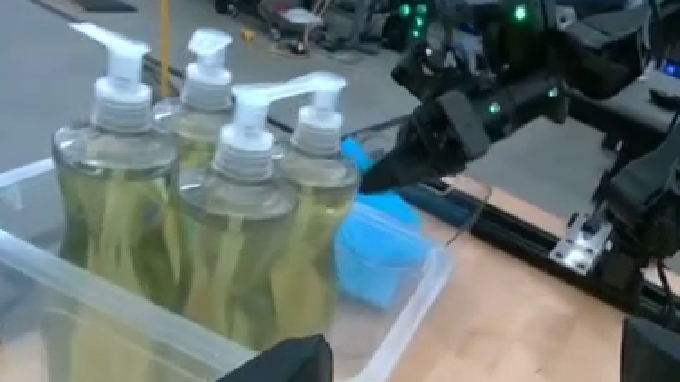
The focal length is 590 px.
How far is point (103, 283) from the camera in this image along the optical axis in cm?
29.8

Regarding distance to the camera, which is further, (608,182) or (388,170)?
(608,182)

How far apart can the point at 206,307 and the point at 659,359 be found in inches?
10.52

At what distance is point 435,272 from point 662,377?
11.59 inches

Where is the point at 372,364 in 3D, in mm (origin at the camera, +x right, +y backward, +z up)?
(16, -284, -86)

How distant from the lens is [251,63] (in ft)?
13.359

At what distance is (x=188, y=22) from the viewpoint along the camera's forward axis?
444.5 cm

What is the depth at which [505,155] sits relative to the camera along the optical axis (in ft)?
11.076

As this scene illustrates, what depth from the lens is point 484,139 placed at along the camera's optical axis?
1.461 ft

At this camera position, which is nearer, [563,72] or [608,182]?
[563,72]

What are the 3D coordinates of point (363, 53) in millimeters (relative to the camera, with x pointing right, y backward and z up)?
(213, -5035, 1150)

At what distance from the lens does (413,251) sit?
0.412 meters

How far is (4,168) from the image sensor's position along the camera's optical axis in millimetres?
2293

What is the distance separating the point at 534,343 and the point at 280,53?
4.091 meters

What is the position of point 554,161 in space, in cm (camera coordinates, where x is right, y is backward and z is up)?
(131.5, -347.1, 18.5)

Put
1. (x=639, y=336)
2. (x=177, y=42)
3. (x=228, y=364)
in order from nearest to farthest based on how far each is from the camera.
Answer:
(x=639, y=336)
(x=228, y=364)
(x=177, y=42)

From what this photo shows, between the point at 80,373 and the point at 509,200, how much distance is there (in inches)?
26.18

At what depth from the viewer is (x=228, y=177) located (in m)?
0.297

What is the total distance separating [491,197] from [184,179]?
64.4 cm

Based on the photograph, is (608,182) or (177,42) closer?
(608,182)

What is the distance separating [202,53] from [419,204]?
0.476m

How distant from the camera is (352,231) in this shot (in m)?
0.442

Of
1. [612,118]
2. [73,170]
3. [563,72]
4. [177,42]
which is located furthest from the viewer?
[177,42]
